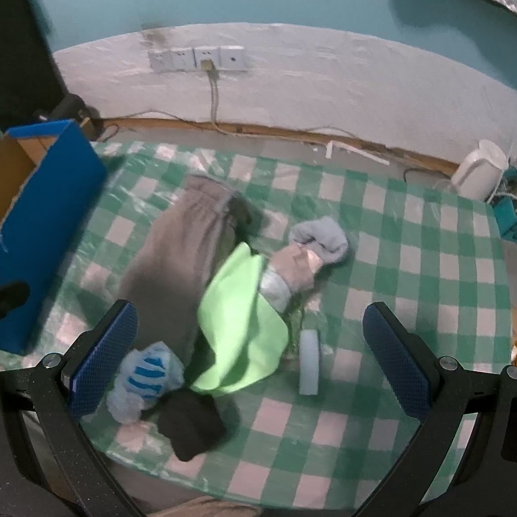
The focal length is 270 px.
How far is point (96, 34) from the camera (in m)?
0.67
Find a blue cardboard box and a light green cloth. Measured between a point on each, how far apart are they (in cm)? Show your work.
Blue cardboard box: pixel (32, 191), depth ~ 24.3 cm
Light green cloth: pixel (247, 335), depth ~ 22.0 cm
Offset across the image ~ 28.3 cm
Depth offset = 24.3 - 22.0 = 2.3 cm
Straight-line distance = sqrt(offset across the image**2 + depth offset**2) = sqrt(28.3**2 + 2.3**2) = 28.4 cm
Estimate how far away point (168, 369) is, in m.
0.20
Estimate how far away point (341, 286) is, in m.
0.29
